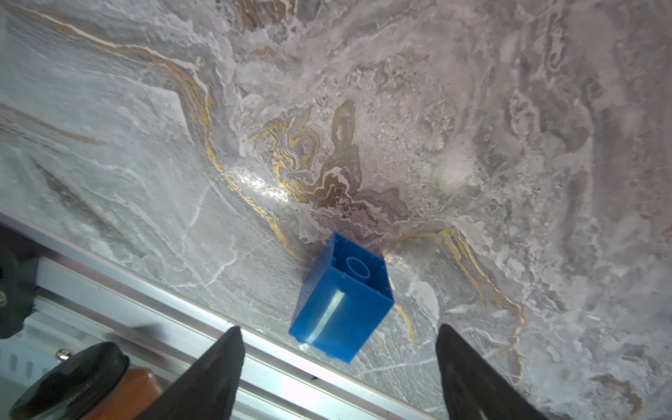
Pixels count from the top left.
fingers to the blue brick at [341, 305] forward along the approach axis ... 9 millimeters
